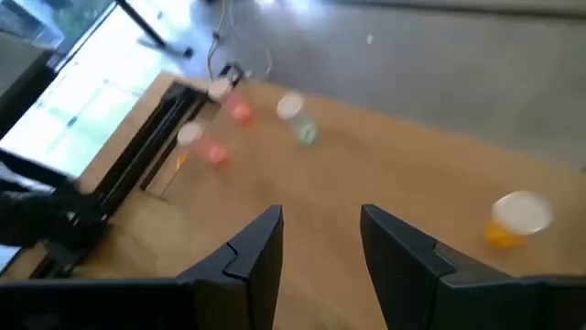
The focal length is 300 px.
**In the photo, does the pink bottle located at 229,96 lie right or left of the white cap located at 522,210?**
left

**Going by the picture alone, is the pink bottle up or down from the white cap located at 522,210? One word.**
up

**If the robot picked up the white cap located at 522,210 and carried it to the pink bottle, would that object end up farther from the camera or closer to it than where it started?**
farther

